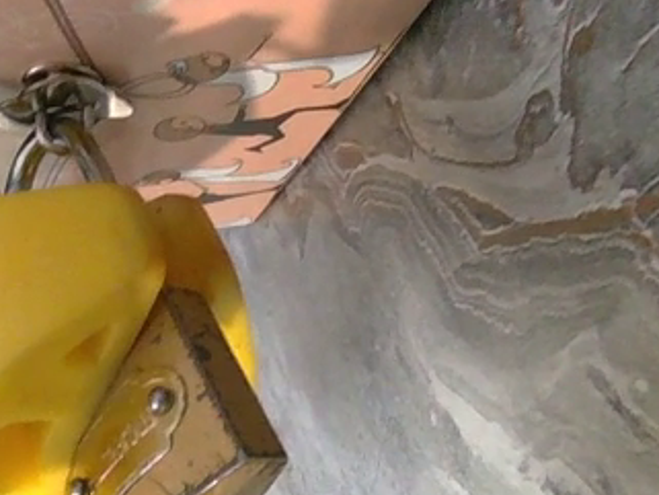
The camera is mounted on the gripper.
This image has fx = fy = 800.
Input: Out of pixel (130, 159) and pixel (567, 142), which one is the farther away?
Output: pixel (130, 159)
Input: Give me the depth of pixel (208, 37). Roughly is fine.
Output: approximately 0.11 m
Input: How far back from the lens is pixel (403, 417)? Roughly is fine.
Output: approximately 0.15 m
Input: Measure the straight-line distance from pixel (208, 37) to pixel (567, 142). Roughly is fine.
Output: approximately 0.05 m
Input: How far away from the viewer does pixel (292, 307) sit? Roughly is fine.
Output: approximately 0.21 m
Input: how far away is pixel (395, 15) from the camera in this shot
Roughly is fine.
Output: approximately 0.13 m
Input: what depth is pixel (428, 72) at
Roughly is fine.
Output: approximately 0.13 m
